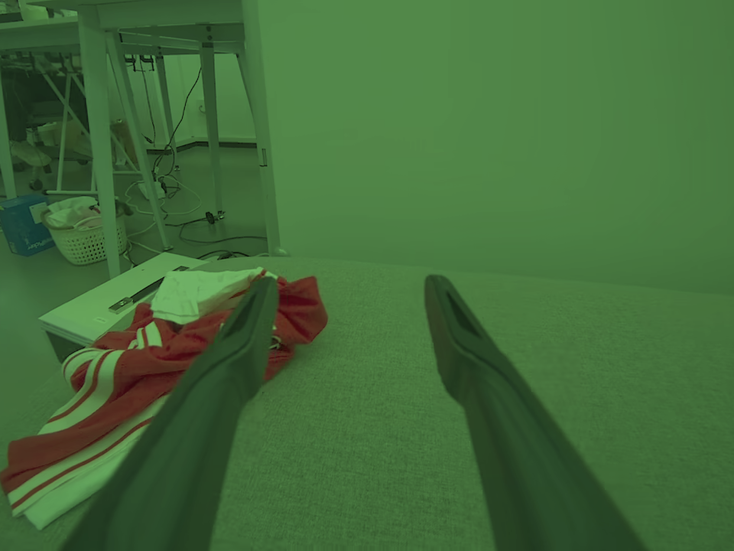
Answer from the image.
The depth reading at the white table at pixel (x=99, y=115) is 852 millimetres.
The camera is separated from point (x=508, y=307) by 400 millimetres.
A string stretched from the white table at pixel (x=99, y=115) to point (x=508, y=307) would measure 1028 millimetres.
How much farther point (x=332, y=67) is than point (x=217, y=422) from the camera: 526 millimetres.
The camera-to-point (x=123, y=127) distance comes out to 2182 millimetres.
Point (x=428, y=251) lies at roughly 723 millimetres from the camera.
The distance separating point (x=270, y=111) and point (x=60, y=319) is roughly 575 millimetres.
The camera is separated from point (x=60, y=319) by 675 millimetres.
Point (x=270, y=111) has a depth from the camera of 651 millimetres.
